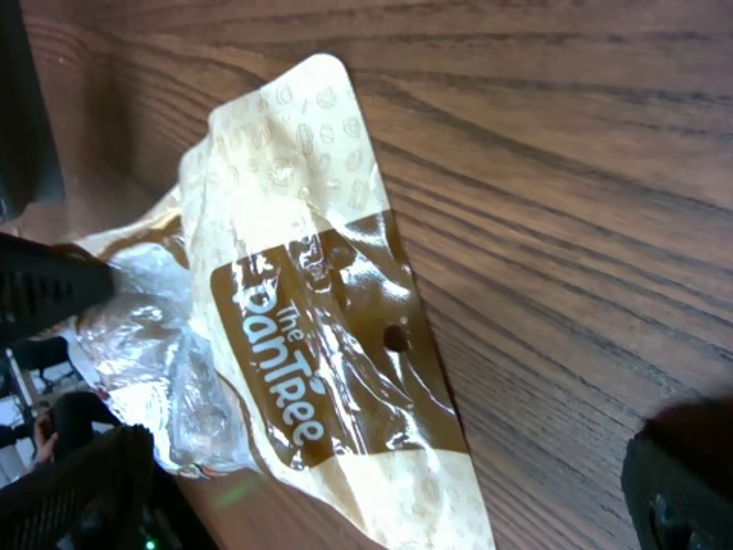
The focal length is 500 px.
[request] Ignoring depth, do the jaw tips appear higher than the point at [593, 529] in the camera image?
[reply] Yes
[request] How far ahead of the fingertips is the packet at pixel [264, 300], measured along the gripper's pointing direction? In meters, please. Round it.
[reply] 0.06 m
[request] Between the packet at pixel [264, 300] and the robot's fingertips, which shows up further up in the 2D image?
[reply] The packet at pixel [264, 300]
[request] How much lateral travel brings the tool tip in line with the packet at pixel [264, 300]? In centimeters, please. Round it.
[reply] Left by 4 cm
